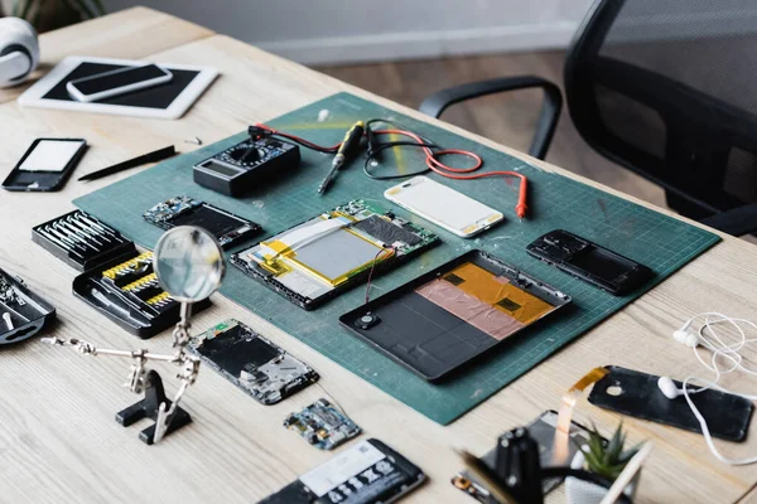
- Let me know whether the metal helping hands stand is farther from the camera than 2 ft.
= yes
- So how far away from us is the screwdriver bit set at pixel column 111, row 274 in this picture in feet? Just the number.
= 5.1
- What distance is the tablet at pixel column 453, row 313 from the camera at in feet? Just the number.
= 5.0
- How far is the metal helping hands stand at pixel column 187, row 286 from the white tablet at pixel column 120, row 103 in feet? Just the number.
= 2.4
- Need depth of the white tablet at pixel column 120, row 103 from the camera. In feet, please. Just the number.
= 6.5
